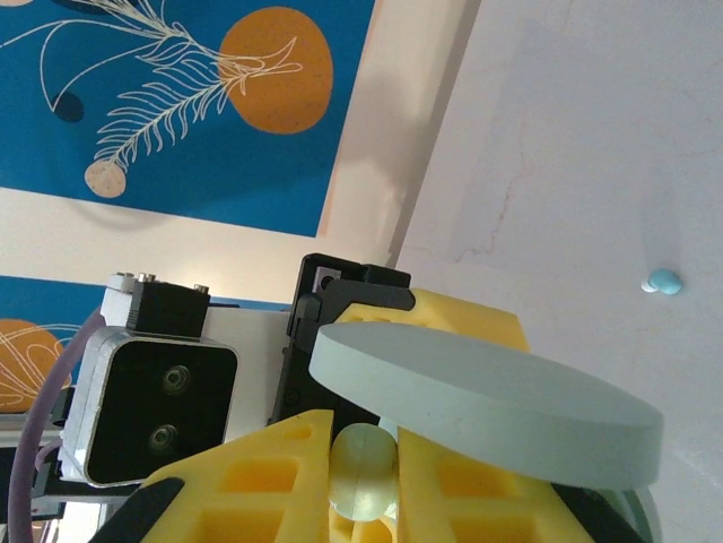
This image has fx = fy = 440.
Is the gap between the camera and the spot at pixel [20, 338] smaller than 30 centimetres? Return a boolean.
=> False
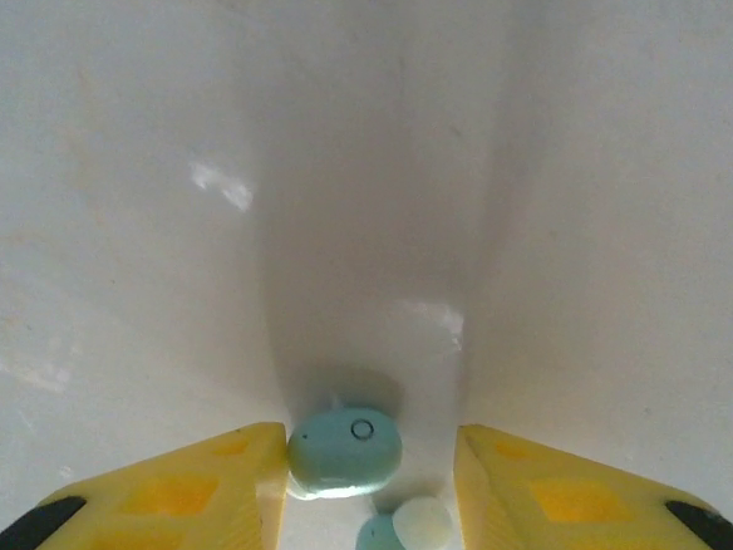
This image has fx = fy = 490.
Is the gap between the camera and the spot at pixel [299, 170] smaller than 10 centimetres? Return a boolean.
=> True
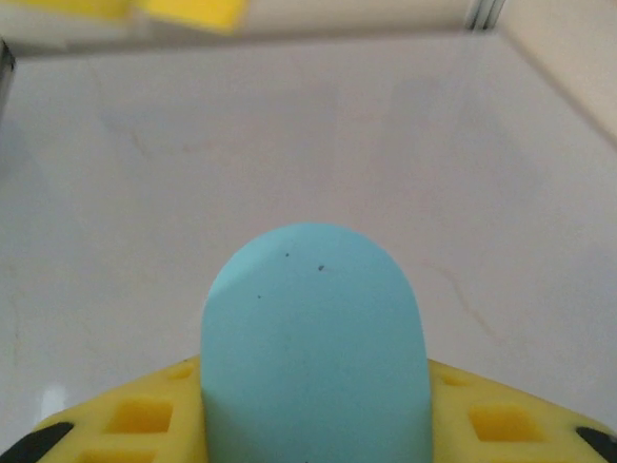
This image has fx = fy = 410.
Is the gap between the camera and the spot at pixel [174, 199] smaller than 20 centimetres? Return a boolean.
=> False
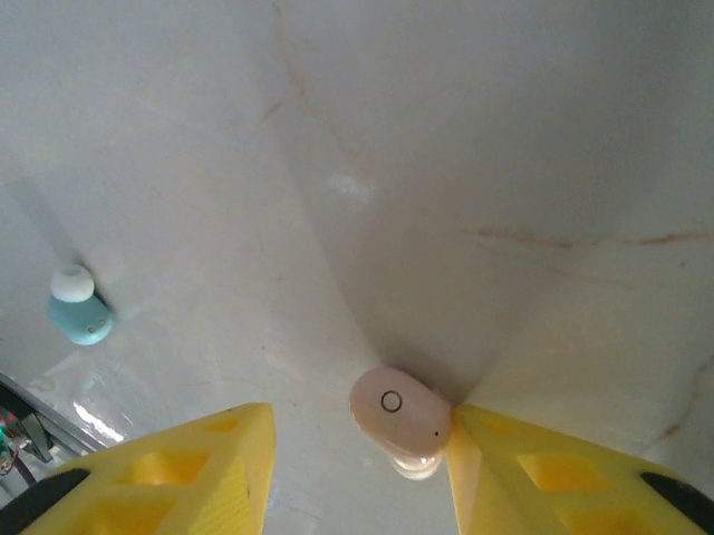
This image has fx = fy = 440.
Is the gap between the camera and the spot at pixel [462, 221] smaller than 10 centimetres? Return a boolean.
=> True
